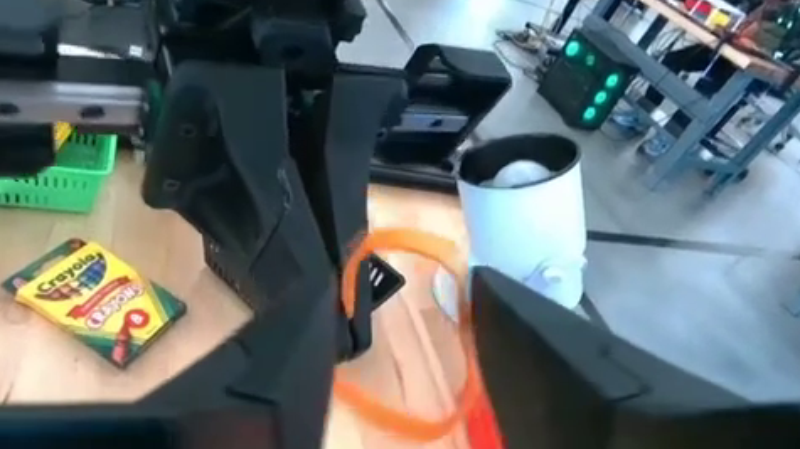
Ignoring sideways offset, the yellow crayon box at (x=81, y=286) is ahead of the fingertips along the gripper's pointing direction by 264 mm.
From the hand's current position, the yellow crayon box at (x=81, y=286) is to the left.
